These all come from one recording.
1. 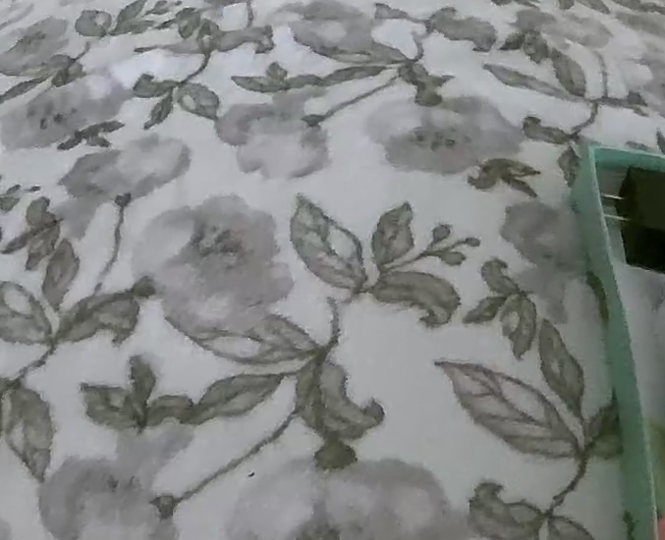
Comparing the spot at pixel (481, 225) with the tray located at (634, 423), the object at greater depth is the spot at pixel (481, 225).
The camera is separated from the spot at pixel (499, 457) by 200mm.
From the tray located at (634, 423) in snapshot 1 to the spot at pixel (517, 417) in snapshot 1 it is 44mm.
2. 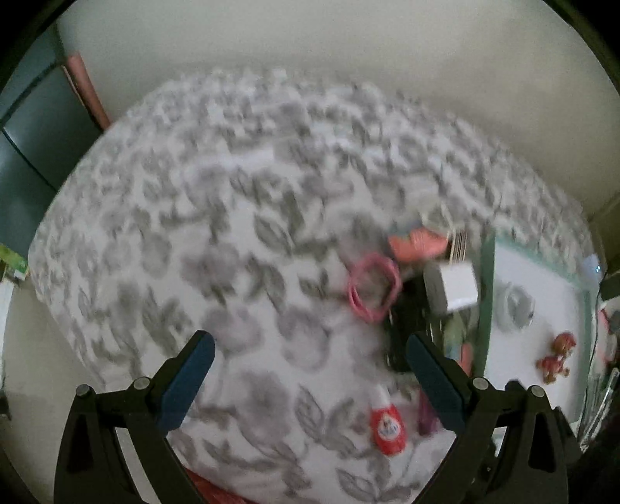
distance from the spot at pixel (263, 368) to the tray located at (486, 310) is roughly 238mm
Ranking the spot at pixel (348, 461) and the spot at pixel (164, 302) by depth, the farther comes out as the spot at pixel (164, 302).
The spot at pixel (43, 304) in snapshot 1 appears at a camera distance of 240mm.
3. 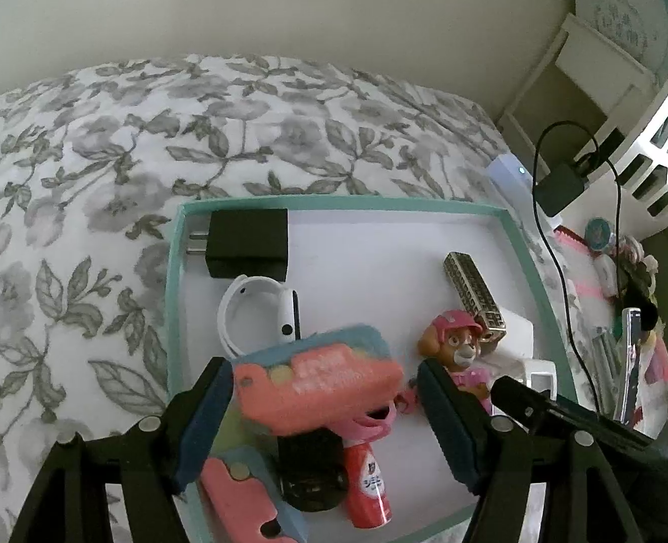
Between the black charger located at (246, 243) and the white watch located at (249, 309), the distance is 42mm.
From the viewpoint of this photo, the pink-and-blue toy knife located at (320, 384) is 105mm away.
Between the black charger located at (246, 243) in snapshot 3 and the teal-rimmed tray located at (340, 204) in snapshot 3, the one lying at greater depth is the teal-rimmed tray.
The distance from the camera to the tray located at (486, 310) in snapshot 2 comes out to 200mm.
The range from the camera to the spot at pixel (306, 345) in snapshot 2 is 213mm.
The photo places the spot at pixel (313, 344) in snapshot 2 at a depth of 213mm.
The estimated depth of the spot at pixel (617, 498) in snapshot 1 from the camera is 190mm.
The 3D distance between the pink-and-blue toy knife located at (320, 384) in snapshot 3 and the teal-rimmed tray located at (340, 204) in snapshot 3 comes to 148mm.
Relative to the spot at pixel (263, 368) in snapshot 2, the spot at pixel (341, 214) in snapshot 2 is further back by 58mm.
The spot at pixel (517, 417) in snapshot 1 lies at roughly 208mm from the camera.
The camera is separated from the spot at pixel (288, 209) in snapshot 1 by 265mm.
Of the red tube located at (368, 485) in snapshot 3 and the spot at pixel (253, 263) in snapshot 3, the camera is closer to the red tube located at (368, 485) in snapshot 3.
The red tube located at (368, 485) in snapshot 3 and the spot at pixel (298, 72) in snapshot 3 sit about 440mm from each other.
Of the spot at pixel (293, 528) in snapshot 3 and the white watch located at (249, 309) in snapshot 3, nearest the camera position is the spot at pixel (293, 528) in snapshot 3.
